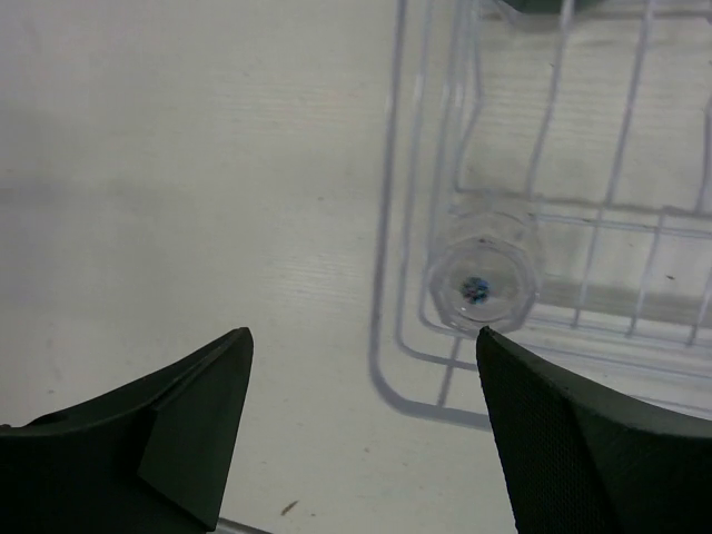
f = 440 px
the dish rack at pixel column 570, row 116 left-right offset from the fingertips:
4.6 inches to the right
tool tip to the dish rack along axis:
5.7 inches
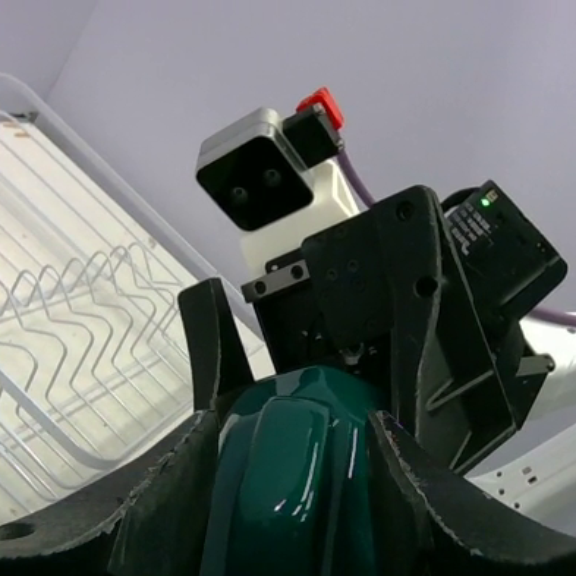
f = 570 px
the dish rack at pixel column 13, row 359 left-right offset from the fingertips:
10.3 inches to the left
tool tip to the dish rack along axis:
10.1 inches
